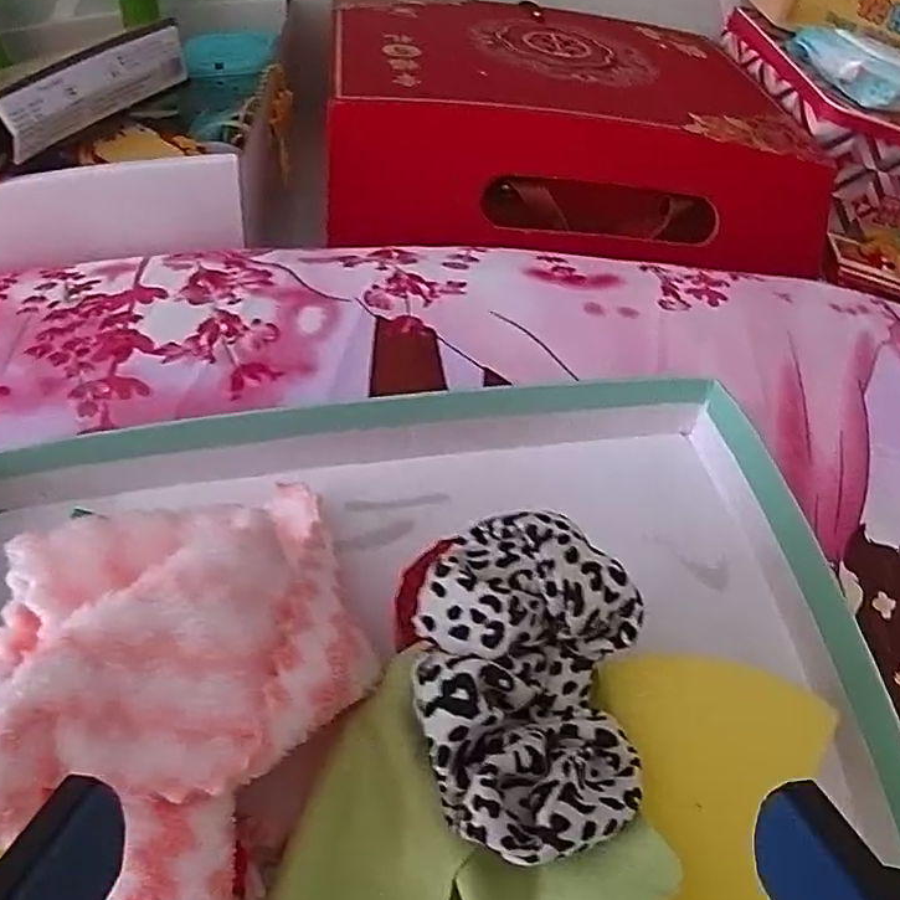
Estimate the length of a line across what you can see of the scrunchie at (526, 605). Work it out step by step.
Physical size ≈ 8.7 cm
Edges: (524, 864), (529, 512)
Apparent size = √((529 - 524)² + (864 - 512)²) = 352 px
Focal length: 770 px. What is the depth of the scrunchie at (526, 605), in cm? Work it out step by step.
Distance = focal length × physical size / apparent size = 770 × 8.7 / 352 = 19.0 cm
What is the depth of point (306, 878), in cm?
18.7
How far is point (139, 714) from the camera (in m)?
0.167
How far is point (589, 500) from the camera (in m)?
0.282
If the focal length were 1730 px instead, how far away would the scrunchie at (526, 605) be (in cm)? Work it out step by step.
Distance = focal length × physical size / apparent size = 1730 × 8.7 / 352 = 42.8 cm
